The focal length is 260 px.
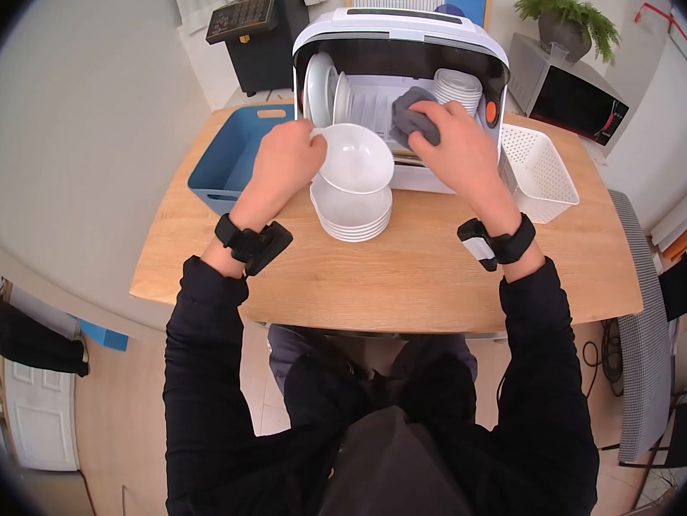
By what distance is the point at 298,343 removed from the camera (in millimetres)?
675

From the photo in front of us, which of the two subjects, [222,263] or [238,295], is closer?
[222,263]

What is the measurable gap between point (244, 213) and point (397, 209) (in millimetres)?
292

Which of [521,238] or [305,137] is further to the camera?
[305,137]

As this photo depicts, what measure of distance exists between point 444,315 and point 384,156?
0.247 metres

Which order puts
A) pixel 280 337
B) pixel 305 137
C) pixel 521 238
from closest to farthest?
pixel 521 238 < pixel 305 137 < pixel 280 337

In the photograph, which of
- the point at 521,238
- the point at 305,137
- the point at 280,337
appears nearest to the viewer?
the point at 521,238

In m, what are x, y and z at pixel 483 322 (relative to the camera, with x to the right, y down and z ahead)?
(0.219, 0.102, 0.364)

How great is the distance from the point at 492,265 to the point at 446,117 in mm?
192

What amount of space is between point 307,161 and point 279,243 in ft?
0.337

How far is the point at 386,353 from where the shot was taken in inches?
41.31

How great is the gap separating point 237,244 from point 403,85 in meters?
0.511

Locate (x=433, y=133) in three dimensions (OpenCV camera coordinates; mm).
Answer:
(101, -140, 261)

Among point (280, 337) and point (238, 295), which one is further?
point (280, 337)

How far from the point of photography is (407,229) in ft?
1.449

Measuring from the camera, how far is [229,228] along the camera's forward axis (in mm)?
245

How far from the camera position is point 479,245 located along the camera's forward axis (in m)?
0.282

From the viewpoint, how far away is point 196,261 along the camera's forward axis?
0.256 m

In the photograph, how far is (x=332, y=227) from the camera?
0.395 metres

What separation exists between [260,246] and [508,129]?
523mm

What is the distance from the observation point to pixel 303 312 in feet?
1.301

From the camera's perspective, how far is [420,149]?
26.8 centimetres

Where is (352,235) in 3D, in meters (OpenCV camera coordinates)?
(0.013, -0.033, 0.399)
